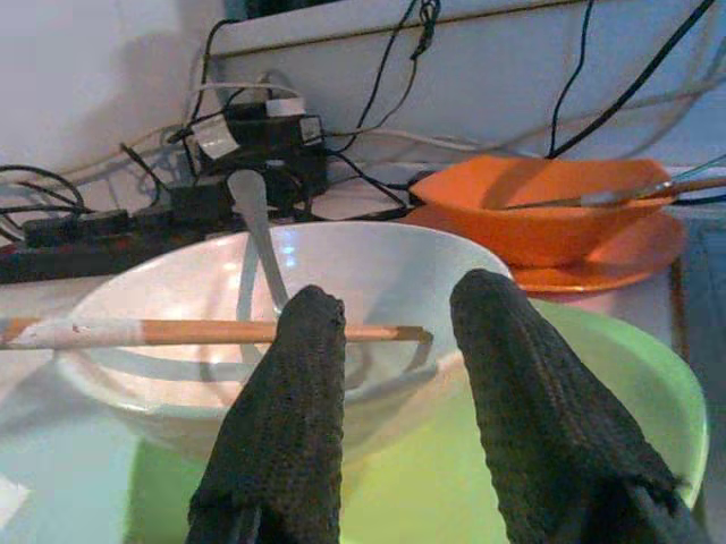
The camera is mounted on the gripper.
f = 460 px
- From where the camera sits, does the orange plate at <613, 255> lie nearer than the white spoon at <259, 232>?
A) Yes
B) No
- B) No
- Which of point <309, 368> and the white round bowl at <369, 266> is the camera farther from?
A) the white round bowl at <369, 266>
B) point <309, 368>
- A) the white round bowl at <369, 266>
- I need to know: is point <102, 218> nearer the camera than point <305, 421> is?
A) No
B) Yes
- A) No
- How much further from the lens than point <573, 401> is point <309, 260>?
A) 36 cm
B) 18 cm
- B) 18 cm
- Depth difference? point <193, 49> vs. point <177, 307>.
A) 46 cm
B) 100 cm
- A) 46 cm
